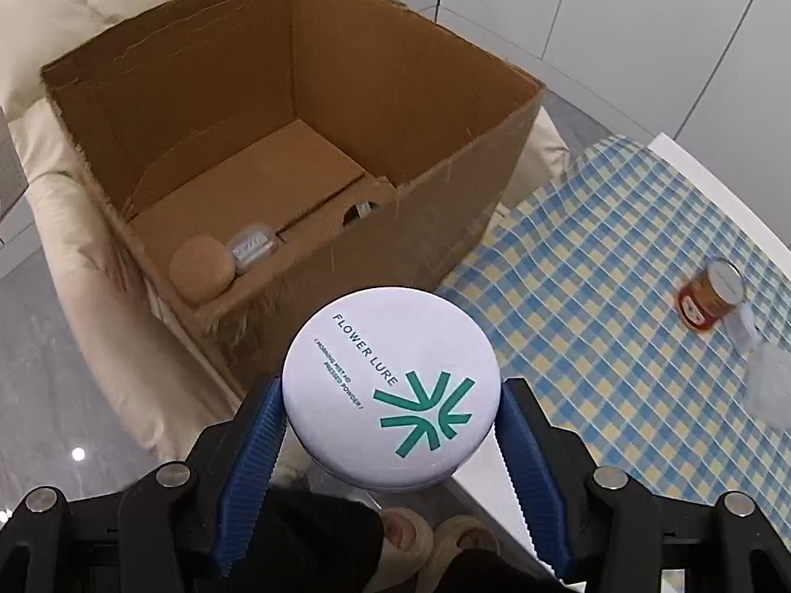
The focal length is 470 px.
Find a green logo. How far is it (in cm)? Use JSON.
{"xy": [423, 402], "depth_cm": 10.9}
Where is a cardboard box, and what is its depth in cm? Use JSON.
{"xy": [285, 97], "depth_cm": 52.9}
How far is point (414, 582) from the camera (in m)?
0.646
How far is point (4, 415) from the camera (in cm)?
69.7
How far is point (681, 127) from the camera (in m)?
1.056
